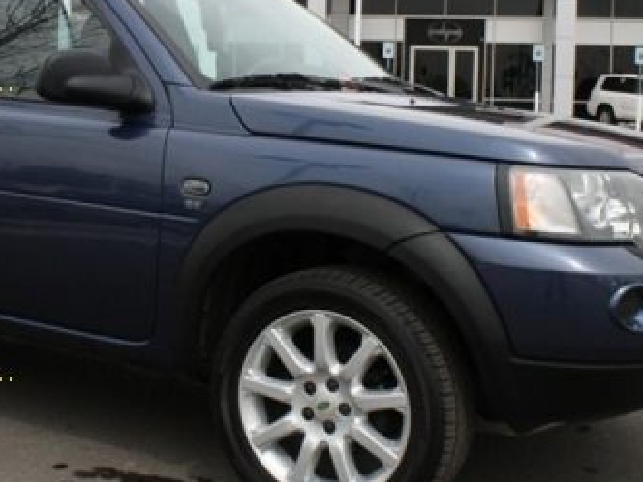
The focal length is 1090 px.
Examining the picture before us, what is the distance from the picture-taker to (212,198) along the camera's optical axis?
3482mm

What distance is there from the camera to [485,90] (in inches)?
1369

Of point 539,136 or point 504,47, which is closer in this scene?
point 539,136

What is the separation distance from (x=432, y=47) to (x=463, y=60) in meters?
1.06

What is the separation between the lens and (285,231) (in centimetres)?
337

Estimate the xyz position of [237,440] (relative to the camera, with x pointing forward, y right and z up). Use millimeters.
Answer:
(3523, -271, -635)

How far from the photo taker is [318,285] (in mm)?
3345

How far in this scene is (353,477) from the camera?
3375mm

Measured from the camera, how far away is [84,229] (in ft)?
12.1

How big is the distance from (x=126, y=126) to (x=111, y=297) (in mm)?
586

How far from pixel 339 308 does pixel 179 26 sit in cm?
126

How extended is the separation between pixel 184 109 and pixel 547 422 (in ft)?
4.91

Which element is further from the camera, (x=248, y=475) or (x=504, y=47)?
(x=504, y=47)

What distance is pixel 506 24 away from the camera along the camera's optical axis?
3471 centimetres

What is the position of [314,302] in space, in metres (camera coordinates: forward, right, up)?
(3.37, -0.02, -0.19)

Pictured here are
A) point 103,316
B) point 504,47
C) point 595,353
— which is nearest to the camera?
point 595,353

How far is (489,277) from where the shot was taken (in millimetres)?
3158

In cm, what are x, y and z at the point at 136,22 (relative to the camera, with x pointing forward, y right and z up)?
(375, -65, 77)

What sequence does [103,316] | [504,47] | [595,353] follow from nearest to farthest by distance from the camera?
[595,353] < [103,316] < [504,47]

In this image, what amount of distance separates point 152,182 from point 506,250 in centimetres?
118

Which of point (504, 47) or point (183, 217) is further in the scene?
point (504, 47)

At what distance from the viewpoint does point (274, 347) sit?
11.3 ft

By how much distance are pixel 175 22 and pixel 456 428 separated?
68.5 inches
